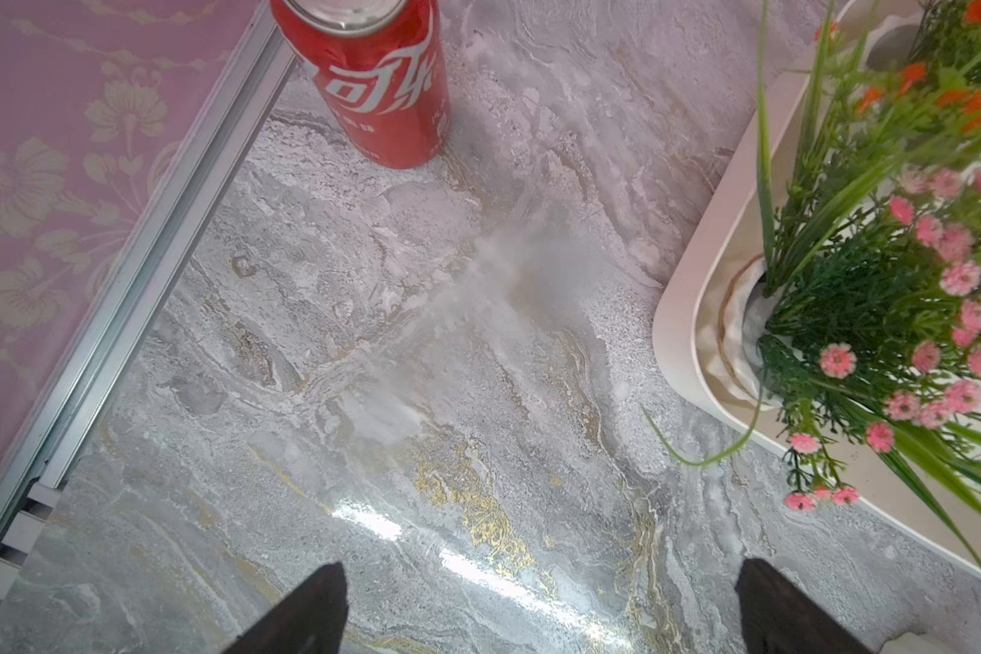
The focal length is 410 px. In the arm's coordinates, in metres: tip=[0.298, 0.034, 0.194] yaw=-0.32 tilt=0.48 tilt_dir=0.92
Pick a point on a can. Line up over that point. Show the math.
Can: pixel (383, 90)
Where the gripper would land: (499, 427)
Error right in the picture ~ -0.054 m
Error up in the picture ~ 0.153 m
Picture right, in the arm's axes = (cos(yaw), sin(yaw)) = (cos(-0.32), sin(-0.32)) = (0.949, -0.315)
Picture up, in the arm's axes = (-sin(yaw), cos(yaw)) = (0.315, 0.949)
Move = error right * picture right + error up * picture up = -0.054 * (0.949, -0.315) + 0.153 * (0.315, 0.949) = (-0.003, 0.162) m
Target = tip + move = (0.298, 0.034) + (-0.003, 0.162) = (0.295, 0.196) m
Distance to move = sqrt((-0.003)**2 + 0.162**2) = 0.162 m
Lined up to begin with (within 0.02 m)? 0.162 >= 0.02, so no
